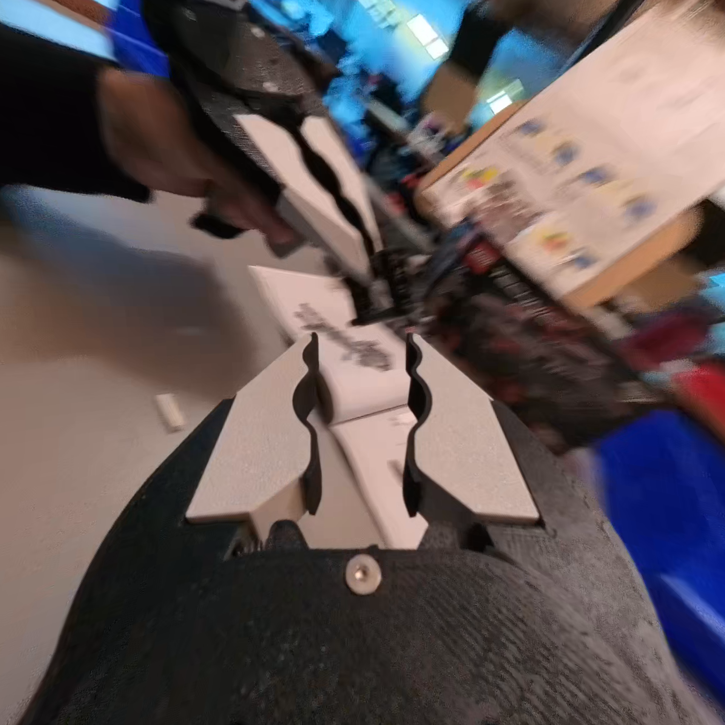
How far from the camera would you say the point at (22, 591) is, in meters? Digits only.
0.11

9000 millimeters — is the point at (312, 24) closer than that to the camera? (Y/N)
Y.

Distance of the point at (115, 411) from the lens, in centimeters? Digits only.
17

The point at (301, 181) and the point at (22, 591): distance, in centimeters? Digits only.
21

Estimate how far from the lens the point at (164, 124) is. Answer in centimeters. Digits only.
16

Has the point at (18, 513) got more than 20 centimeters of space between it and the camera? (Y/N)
N.

